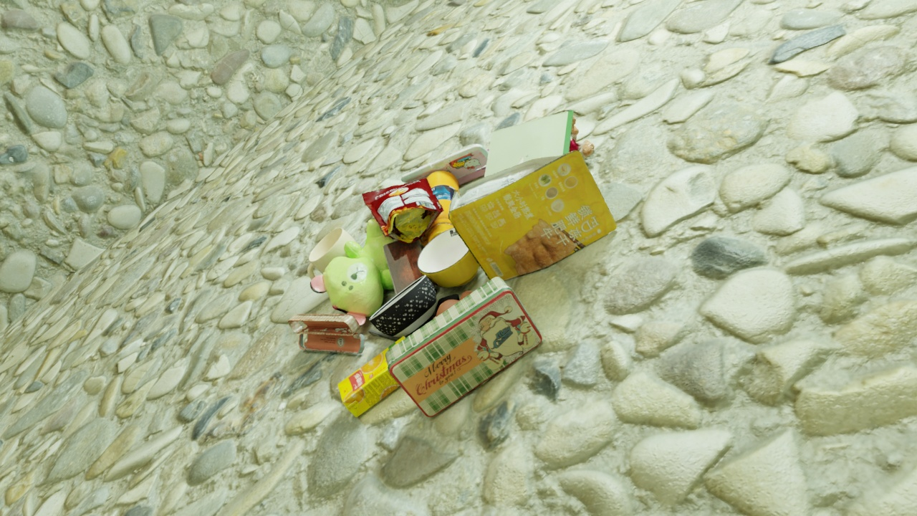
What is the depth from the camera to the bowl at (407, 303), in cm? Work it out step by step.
Edges: (370, 332), (434, 284)
True span parallel to the image plane ≈ 13.5 cm
Apparent span = √((434 - 370)² + (332 - 284)²) = 80 px
Focal length ≈ 660 px
Depth = focal length · true span / apparent span = 660 · 13.5 / 80 = 111.4 cm
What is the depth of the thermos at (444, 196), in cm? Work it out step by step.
Edges: (432, 172), (425, 245)
True span parallel to the image plane ≈ 14.7 cm
Apparent span = √((432 - 425)² + (245 - 172)²) = 73 px
Depth = focal length · true span / apparent span = 660 · 14.7 / 73 = 132.9 cm
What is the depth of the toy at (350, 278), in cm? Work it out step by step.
Edges: (370, 219), (369, 317)
True span parallel to the image plane ≈ 18.7 cm
Apparent span = √((370 - 369)² + (317 - 219)²) = 98 px
Depth = focal length · true span / apparent span = 660 · 18.7 / 98 = 125.9 cm
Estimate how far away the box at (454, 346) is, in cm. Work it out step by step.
Edges: (402, 389), (523, 307)
True span parallel to the image plane ≈ 20.7 cm
Apparent span = √((523 - 402)² + (389 - 307)²) = 146 px
Depth = focal length · true span / apparent span = 660 · 20.7 / 146 = 93.6 cm
